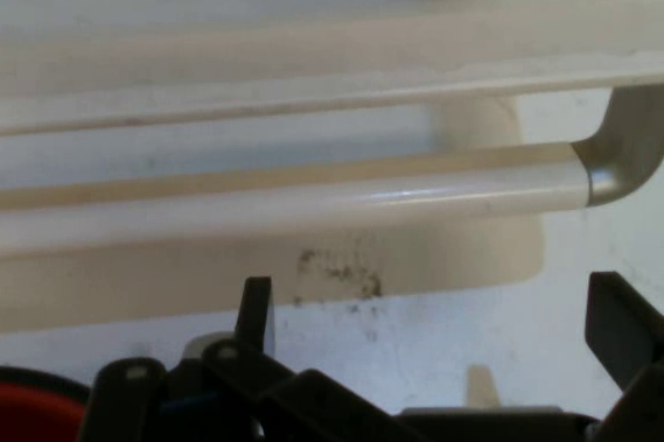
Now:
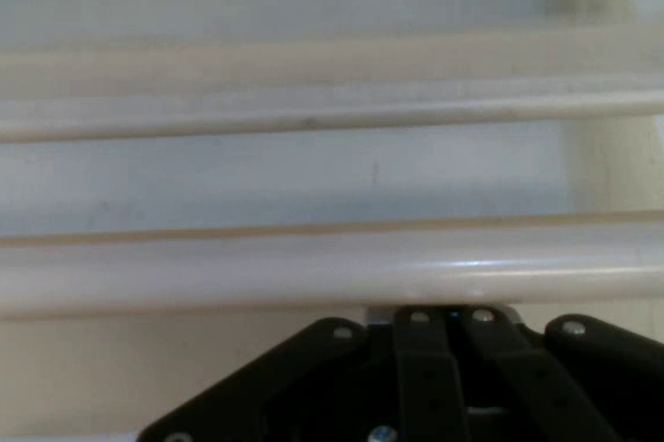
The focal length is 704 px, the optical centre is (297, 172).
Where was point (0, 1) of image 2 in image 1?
out of view
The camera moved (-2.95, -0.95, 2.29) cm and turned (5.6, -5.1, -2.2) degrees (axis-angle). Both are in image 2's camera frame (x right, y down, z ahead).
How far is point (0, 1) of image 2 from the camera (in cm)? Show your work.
In image 1: out of view, so can't triangulate
Depth by eye: about 34.9 cm
